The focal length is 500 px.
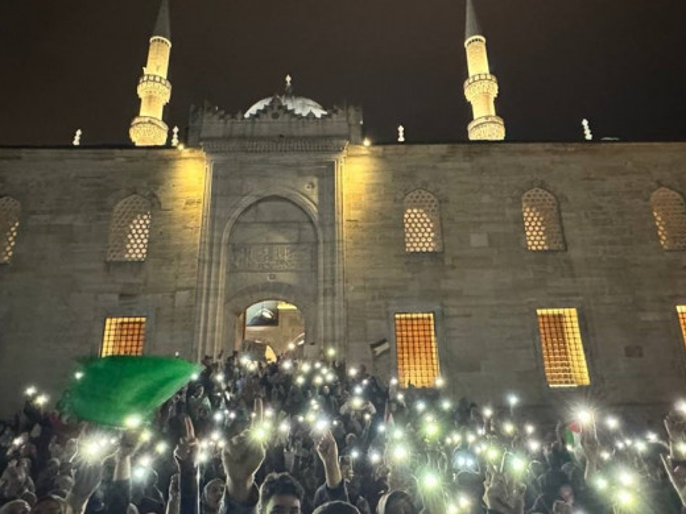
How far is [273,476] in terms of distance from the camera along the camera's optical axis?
3480 mm

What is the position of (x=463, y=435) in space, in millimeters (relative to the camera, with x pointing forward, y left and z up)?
(10075, -2435, -3596)

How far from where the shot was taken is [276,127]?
17.3 metres

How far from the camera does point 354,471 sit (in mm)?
7061

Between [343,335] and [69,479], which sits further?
[343,335]

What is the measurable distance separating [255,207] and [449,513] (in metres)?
13.7

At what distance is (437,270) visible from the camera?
16224 millimetres

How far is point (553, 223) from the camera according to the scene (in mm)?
17056

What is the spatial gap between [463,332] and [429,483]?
459 inches

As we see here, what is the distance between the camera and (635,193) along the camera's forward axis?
56.1ft

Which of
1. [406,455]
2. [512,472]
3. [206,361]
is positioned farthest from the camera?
[206,361]

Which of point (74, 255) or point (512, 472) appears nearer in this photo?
point (512, 472)

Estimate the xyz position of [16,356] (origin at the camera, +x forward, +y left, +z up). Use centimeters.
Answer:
(1532, 976, -298)

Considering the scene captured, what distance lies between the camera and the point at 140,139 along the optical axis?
89.0 ft

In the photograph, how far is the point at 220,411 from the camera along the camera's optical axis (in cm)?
976

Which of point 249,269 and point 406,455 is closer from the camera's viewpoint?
point 406,455

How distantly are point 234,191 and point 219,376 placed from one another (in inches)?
280

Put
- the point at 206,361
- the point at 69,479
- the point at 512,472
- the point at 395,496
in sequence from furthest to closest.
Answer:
the point at 206,361 > the point at 69,479 > the point at 512,472 > the point at 395,496

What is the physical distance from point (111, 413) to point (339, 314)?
9.84 m

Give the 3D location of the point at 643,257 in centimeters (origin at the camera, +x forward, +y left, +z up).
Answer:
(1627, -985, -2)

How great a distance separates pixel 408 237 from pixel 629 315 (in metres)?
7.37

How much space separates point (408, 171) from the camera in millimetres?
17385

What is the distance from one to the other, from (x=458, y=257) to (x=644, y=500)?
12.5 m
